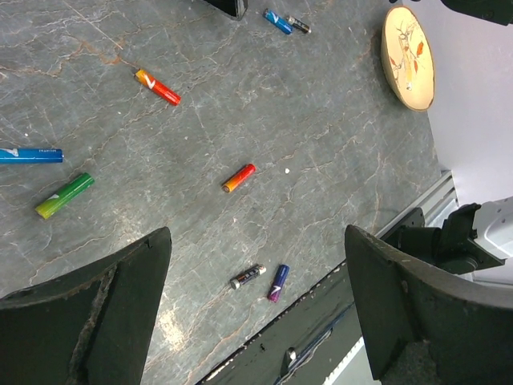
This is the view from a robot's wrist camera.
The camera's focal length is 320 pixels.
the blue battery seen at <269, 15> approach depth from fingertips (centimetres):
33
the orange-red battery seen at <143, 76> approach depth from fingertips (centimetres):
17
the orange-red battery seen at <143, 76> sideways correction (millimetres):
left: 99
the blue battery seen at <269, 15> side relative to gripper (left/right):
right
